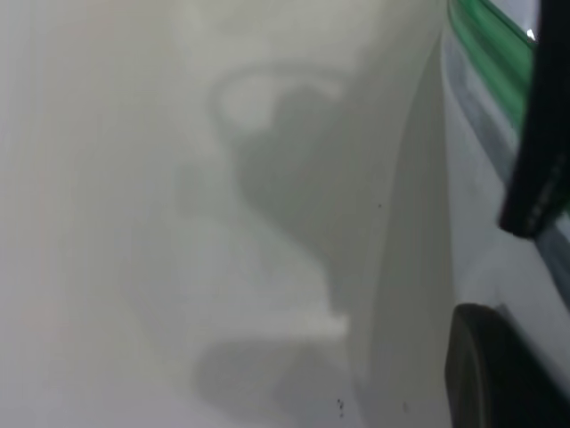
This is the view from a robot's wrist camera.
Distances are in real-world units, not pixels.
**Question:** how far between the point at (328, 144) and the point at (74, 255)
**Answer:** 13.1 centimetres

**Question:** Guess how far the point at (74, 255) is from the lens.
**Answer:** 25.5 centimetres

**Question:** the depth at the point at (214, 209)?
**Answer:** 26.1 centimetres

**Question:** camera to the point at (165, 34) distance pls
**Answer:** 28.1 centimetres

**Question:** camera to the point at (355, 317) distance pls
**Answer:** 24.8 centimetres

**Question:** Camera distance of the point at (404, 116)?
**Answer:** 27.2 centimetres

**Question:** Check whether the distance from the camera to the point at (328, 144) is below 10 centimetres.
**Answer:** no

